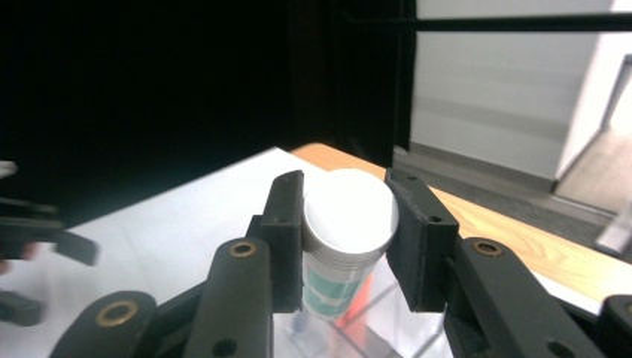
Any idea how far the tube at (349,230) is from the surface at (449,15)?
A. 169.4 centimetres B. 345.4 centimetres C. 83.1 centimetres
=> A
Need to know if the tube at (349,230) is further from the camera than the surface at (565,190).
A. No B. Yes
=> A
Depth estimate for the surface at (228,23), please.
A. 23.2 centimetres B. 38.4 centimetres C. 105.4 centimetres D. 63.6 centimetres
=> C
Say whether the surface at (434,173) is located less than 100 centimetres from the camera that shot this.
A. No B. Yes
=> A
